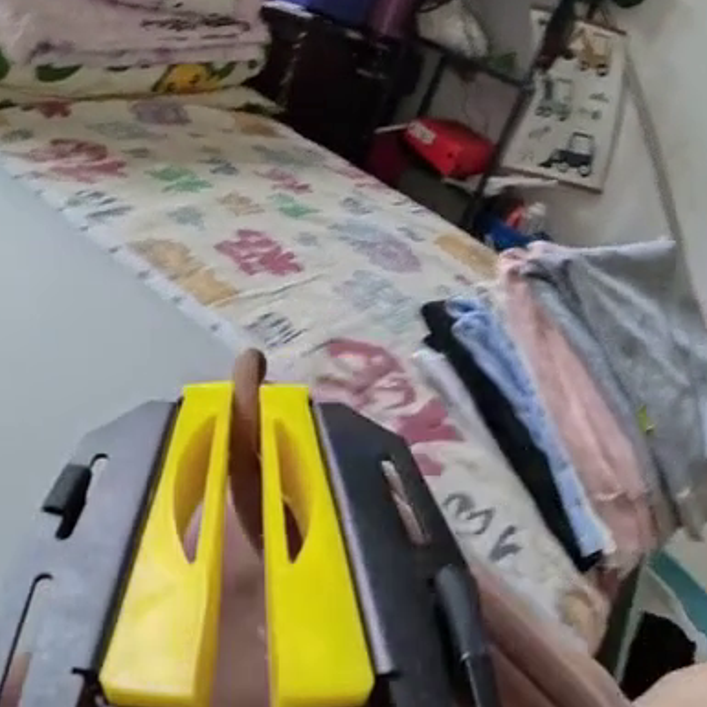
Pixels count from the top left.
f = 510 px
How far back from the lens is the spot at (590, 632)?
65.0 centimetres

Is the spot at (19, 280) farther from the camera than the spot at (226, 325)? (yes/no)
no

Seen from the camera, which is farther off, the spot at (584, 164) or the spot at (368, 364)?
the spot at (584, 164)

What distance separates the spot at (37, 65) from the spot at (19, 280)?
92.1 centimetres

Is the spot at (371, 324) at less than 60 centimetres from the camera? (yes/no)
no

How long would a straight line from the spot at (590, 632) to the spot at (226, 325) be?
73.5 centimetres

